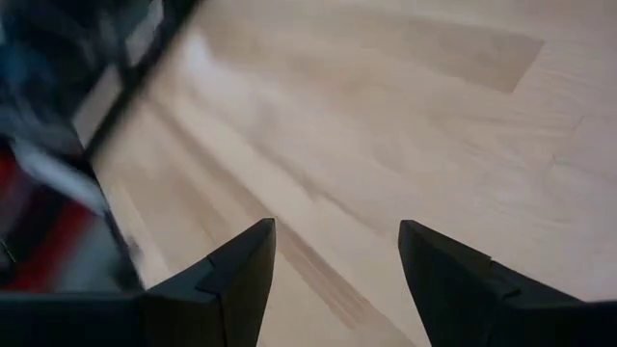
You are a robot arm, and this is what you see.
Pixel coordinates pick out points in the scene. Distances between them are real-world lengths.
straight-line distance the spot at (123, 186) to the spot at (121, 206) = 1.6 inches
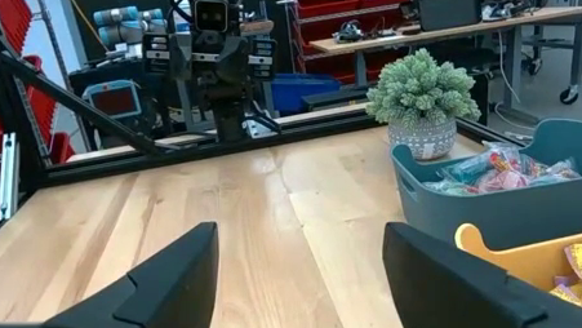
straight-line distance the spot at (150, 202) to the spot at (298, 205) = 8.9 inches
